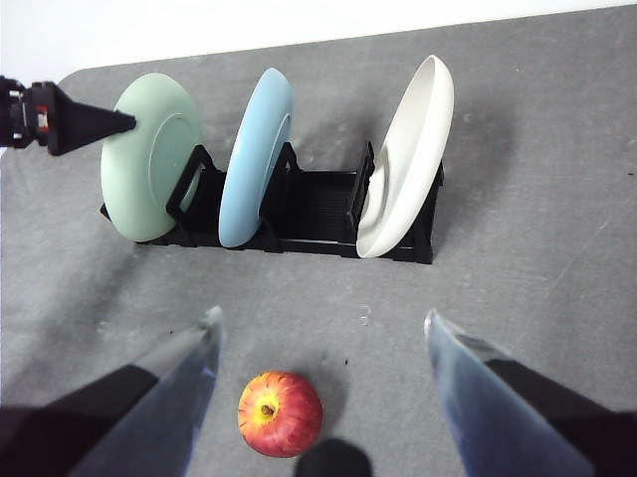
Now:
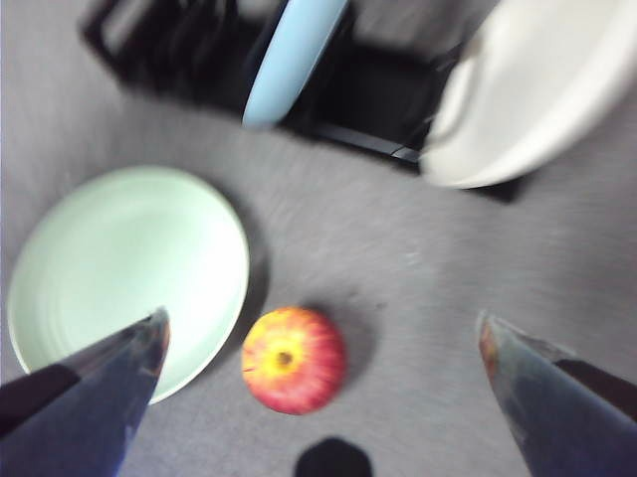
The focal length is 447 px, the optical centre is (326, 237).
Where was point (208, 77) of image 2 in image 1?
[200, 222]
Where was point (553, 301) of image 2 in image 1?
[474, 328]
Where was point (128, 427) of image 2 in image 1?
on the gripper
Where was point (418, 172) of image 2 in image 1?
[358, 255]
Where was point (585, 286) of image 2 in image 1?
[496, 312]
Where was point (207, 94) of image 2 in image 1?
[199, 235]
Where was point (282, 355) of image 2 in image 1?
[264, 407]
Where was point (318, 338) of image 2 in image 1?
[289, 387]
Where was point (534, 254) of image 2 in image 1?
[454, 296]
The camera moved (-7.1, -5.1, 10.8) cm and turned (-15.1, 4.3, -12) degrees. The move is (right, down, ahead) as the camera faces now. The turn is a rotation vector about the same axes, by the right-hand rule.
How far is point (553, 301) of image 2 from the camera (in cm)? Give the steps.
Same point in image 1: (474, 328)
Lens distortion: small
With the camera's turn undone = (474, 328) rotated by (15.1, -4.3, 12) degrees = (425, 233)
Disparity in x = 425 - 553 = -128 px
Pixels from centre = 425 - 326 = 99 px
Depth = (focal length * move right - pixels from centre * move ahead) / disparity = (447 * (-7.1) - 99 * 10.8) / (-128) = (-3173.7 - 1069.2) / (-128) = -4242.9 / (-128) = 33.1 cm
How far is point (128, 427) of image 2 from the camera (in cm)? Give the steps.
Same point in image 1: it moves with the camera, so can't triangulate
Estimated depth ≈ 10.7 cm
